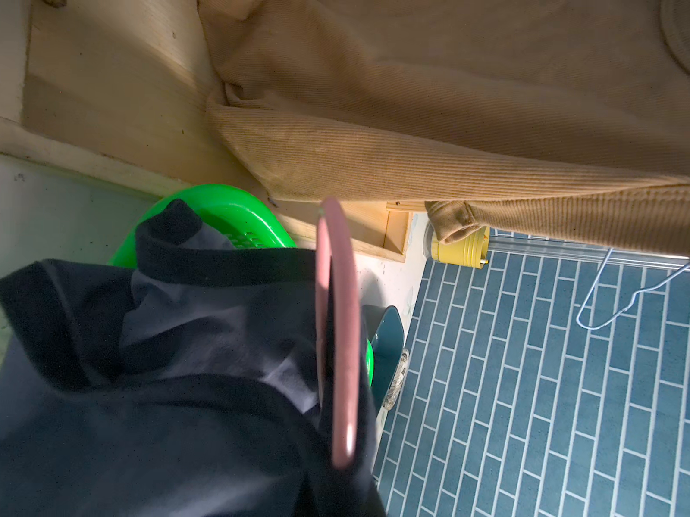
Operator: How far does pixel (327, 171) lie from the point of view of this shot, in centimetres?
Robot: around 19.5 centimetres
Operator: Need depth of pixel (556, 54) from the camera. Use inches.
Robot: around 7.1 inches
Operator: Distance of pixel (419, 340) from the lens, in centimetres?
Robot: around 90.4 centimetres
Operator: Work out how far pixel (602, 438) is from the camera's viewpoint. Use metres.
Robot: around 0.654 metres
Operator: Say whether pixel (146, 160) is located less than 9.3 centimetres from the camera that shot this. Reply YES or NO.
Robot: NO
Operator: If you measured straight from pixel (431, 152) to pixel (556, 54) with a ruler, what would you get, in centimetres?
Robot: around 10.2 centimetres
